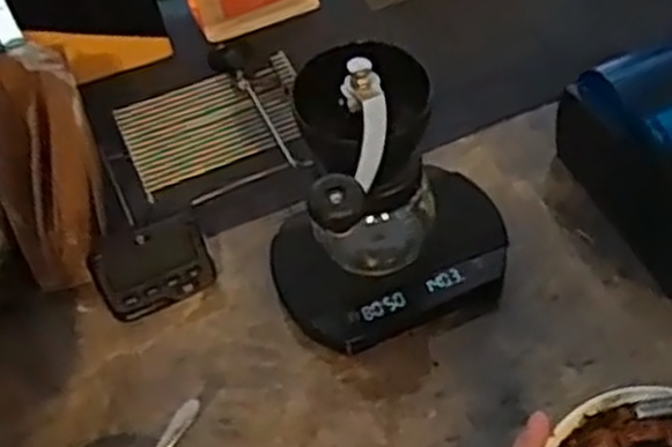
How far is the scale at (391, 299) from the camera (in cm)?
69.2
